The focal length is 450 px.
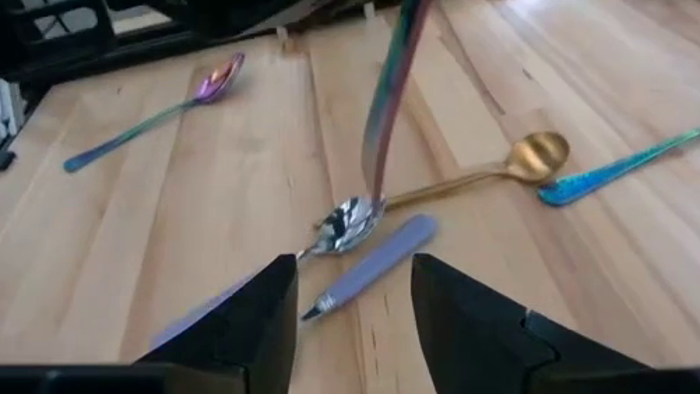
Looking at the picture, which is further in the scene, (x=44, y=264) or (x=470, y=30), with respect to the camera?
(x=470, y=30)

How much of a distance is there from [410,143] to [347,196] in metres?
0.073

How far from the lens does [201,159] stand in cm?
39.0

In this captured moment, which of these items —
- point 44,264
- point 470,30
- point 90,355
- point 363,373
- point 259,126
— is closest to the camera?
point 363,373

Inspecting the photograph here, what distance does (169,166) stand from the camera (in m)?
0.388

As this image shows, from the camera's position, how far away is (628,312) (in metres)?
0.239

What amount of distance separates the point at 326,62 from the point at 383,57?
6.1 cm

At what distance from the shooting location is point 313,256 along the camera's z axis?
0.293m

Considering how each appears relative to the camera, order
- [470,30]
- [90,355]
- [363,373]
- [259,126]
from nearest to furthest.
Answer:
[363,373] → [90,355] → [259,126] → [470,30]

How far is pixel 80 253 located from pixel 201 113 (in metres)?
0.181

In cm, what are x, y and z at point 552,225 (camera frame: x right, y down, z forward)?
(12.3, 1.7, 28.5)

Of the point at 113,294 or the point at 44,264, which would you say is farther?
the point at 44,264

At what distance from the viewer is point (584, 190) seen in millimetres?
298

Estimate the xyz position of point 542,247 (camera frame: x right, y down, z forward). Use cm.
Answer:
(11.3, 3.0, 27.4)

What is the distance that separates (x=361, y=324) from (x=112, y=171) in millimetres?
282

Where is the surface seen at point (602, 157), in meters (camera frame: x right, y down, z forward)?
(0.172, -0.027, 0.320)

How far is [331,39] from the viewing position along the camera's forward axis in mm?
518

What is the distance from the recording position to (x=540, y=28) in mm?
461

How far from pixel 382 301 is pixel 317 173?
0.414 ft

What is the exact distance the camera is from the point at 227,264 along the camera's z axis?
0.981ft

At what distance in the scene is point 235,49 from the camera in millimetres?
542

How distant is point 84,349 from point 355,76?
32.9 centimetres
